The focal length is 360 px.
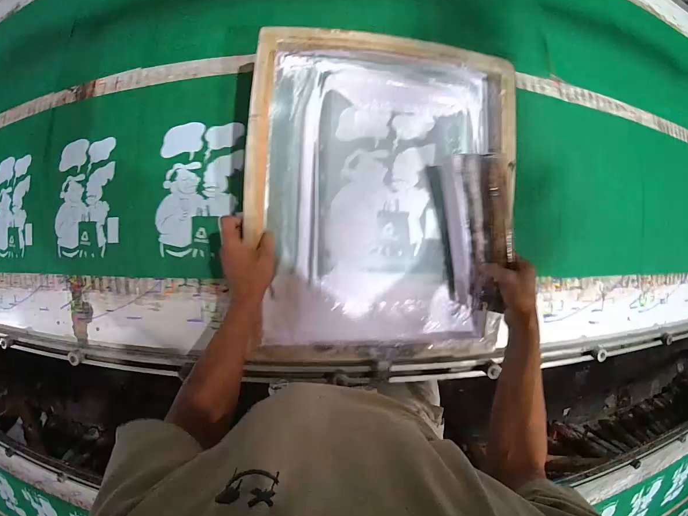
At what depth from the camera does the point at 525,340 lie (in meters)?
0.452

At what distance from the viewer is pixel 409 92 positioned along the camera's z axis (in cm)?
56.9

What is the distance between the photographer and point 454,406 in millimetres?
1521

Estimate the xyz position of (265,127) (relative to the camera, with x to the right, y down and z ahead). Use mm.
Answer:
(-124, -204, 522)

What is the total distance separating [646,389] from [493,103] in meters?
2.104

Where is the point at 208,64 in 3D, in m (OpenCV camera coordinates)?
(-0.272, -0.382, 0.595)

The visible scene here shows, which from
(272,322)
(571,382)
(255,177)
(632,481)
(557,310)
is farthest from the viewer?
(571,382)

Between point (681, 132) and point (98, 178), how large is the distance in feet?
4.901

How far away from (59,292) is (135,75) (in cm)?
50.5

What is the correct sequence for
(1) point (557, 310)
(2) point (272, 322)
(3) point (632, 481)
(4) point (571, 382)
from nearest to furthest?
(2) point (272, 322) < (1) point (557, 310) < (3) point (632, 481) < (4) point (571, 382)

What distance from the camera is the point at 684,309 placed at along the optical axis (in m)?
0.671

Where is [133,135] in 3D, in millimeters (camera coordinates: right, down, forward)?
(-432, -248, 605)

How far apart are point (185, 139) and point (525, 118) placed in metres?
0.681

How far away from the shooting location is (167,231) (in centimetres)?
62.2

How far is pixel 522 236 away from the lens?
2.175 feet

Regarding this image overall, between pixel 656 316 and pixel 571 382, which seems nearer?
pixel 656 316

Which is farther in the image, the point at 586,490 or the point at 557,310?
the point at 586,490

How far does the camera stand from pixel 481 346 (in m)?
0.626

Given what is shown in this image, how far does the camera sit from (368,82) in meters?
0.554

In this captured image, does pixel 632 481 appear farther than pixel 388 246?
Yes

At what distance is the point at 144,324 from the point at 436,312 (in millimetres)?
576

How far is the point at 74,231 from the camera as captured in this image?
607mm

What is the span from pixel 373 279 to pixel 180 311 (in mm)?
373
